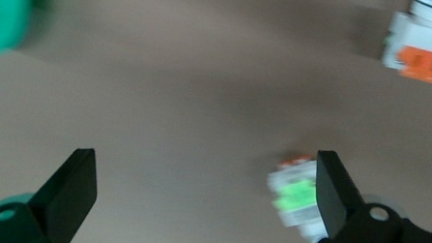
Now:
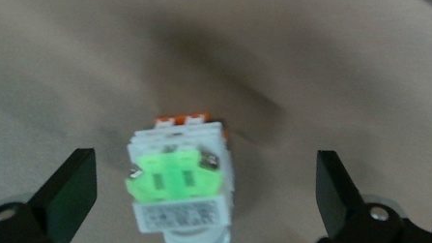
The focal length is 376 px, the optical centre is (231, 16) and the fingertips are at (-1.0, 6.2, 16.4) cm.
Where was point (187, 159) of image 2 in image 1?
[305, 184]
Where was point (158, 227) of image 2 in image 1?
[299, 222]
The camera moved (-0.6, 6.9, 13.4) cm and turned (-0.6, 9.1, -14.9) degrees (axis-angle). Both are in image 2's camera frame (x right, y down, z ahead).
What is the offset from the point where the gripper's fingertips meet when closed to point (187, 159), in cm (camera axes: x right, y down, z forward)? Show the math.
Match in image 1: (305, 184)
Lens distortion: small
With the camera's turn undone = (305, 184) rotated by (0.6, -9.1, 14.9) degrees = (201, 183)
Disparity in y = 183 - 159 = 24 px
Pixels from centre = 183 - 16 = 167 px
Depth = (focal length · move down - pixels from centre · move ahead) / disparity = (376 · 6.9 - 167 · 13.4) / 24 = (2594.4 - 2237.8) / 24 = 356.6 / 24 = 14.9 cm
Right of the camera = (x - centre x) · depth / focal length = (187 - 231) · 14.9 / 376 = -1.7 cm
Down from the camera = (y - centre y) · depth / focal length = (159 - 16) · 14.9 / 376 = 5.7 cm
Offset = (right, down, depth) - fingertips = (-1.7, 5.7, 14.9) - (-1.0, 6.2, 16.4) = (-0.7, -0.5, -1.5) cm
Would the fingertips close on that exact spot? yes
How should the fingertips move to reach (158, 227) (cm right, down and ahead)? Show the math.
Match in image 1: (299, 222)
Lens distortion: small
With the camera's turn undone = (299, 222) rotated by (0.6, -9.1, 14.9) degrees = (185, 219)
Disparity in x = 185 - 158 = 27 px
Pixels from centre = 185 - 231 = -46 px
Depth = (focal length · move right - pixels from centre · move ahead) / disparity = (376 · (-0.6) - (-46) · 13.4) / 27 = (-225.6 - (-616.4)) / 27 = 390.8 / 27 = 14.5 cm
Right of the camera = (x - centre x) · depth / focal length = (158 - 231) · 14.5 / 376 = -2.8 cm
Down from the camera = (y - centre y) · depth / focal length = (227 - 16) · 14.5 / 376 = 8.1 cm
Offset = (right, down, depth) - fingertips = (-2.8, 8.1, 14.5) - (-1.0, 6.2, 16.4) = (-1.8, 1.9, -1.9) cm
Would the fingertips close on that exact spot? maybe
